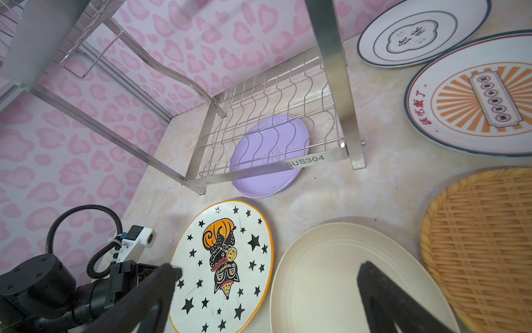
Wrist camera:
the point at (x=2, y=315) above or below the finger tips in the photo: below
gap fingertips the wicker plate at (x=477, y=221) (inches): 10.2
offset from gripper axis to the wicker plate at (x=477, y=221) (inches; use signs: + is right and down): 9.3, 2.1
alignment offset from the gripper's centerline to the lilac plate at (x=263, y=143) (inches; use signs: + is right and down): 0.1, 2.6
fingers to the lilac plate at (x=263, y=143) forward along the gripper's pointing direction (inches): 14.1
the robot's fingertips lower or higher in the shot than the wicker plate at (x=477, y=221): lower
